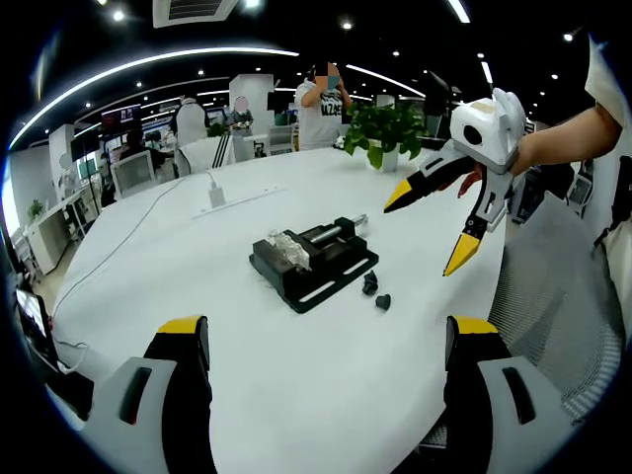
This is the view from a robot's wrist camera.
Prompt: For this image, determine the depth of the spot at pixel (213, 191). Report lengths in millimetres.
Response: Approximately 472mm

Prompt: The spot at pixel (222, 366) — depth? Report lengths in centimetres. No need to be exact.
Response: Approximately 15cm

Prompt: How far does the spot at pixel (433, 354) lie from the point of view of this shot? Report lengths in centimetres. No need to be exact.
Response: Approximately 16cm

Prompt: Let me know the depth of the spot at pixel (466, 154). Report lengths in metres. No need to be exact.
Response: Approximately 0.19m

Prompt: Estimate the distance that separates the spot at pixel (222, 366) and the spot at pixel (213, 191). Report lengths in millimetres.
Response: Approximately 431mm

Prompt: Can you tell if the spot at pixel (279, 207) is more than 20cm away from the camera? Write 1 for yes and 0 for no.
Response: 1

